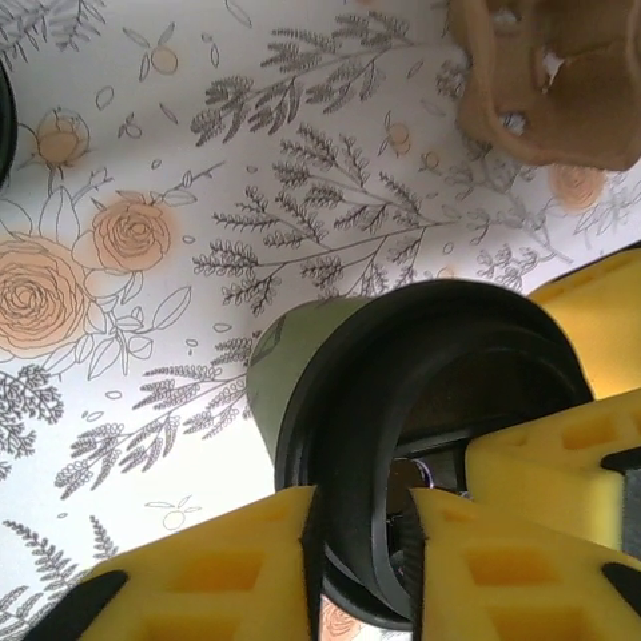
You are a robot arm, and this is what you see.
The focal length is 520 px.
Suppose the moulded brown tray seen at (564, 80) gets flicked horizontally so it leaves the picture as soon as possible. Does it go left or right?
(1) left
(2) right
(2)
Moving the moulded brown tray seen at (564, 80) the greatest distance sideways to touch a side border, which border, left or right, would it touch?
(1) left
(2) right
(1)
